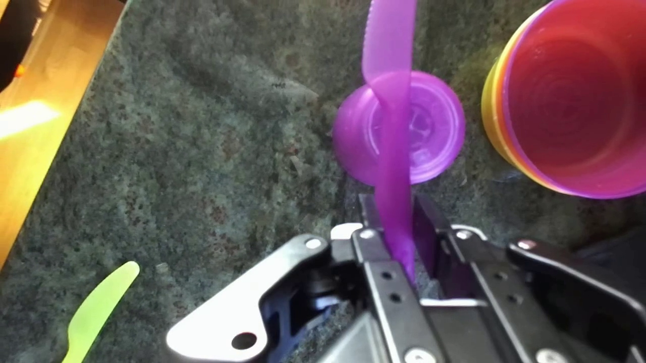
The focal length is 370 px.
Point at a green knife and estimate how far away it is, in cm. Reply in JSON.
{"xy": [93, 313], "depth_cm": 27.8}
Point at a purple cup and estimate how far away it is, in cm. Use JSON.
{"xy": [436, 124], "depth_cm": 18.4}
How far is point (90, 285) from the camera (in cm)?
27.8
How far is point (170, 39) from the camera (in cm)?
26.2
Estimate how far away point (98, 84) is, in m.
0.265
